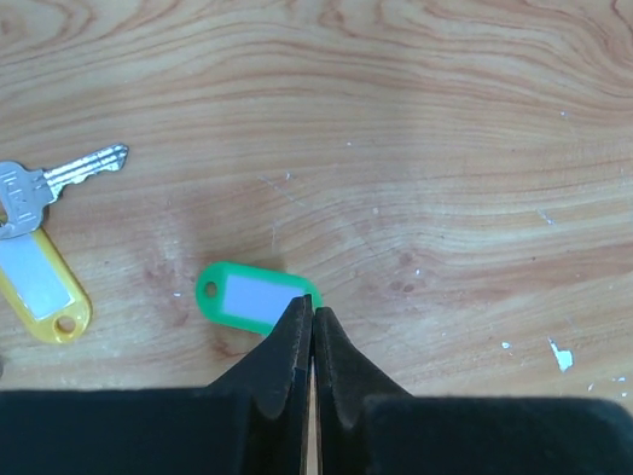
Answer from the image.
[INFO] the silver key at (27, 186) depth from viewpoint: 158 mm
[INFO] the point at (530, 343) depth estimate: 198 mm
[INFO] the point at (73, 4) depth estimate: 157 mm
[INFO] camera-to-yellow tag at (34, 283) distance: 161 mm
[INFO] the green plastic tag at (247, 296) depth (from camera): 164 mm
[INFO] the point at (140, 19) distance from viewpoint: 161 mm
